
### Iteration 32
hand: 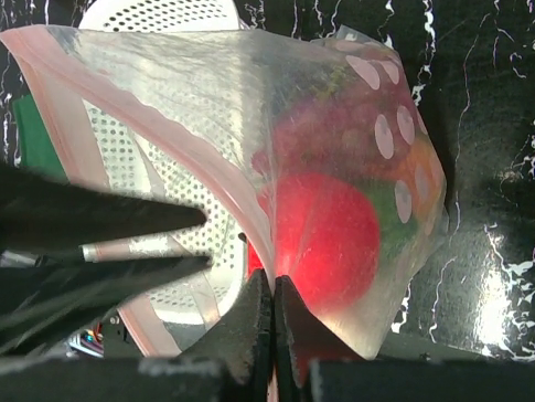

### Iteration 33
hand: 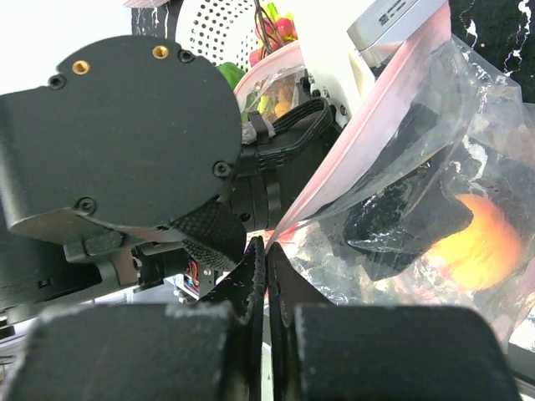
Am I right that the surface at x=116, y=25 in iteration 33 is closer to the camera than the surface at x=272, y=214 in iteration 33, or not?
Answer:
nope
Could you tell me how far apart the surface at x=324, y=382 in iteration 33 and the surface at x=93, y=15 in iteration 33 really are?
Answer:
The actual distance between the surface at x=324, y=382 in iteration 33 and the surface at x=93, y=15 in iteration 33 is close to 89.5 cm.
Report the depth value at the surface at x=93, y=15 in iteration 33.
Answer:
The range from the camera to the surface at x=93, y=15 in iteration 33 is 70.8 cm.
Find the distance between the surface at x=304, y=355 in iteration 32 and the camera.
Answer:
Along the camera's viewing axis, the surface at x=304, y=355 in iteration 32 is 7.7 cm out.
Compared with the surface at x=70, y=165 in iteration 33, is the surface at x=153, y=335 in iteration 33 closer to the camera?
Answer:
yep
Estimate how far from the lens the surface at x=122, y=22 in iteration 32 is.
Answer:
Seen from the camera, the surface at x=122, y=22 in iteration 32 lies at a depth of 51.5 cm.
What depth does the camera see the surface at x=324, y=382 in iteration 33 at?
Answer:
The camera is separated from the surface at x=324, y=382 in iteration 33 by 2.9 cm.
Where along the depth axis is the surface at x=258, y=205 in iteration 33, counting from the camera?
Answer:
The distance from the camera to the surface at x=258, y=205 in iteration 33 is 16.7 cm.
